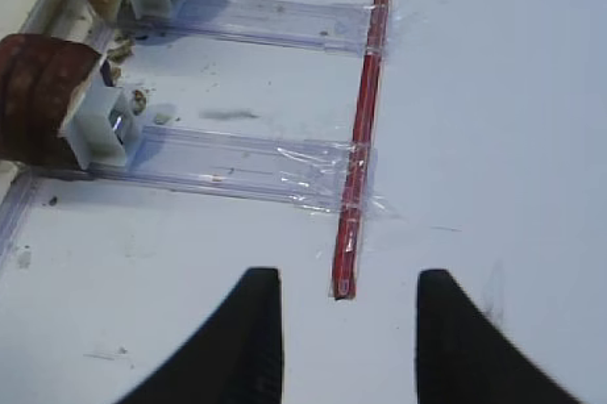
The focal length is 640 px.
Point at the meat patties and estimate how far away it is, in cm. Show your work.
Location: (24, 95)
Edges: (17, 161), (46, 36)
Apparent span = √((46 − 17)² + (161 − 36)²) = 128 px
Real span ≈ 6.1 cm
Depth = focal length × real span ÷ apparent span = 640 × 6.1 ÷ 128 = 30.5 cm
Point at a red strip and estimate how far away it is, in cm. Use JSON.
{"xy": [365, 95], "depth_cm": 36.8}
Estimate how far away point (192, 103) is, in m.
0.36
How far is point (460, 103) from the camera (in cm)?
36.7
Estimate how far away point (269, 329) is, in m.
0.10
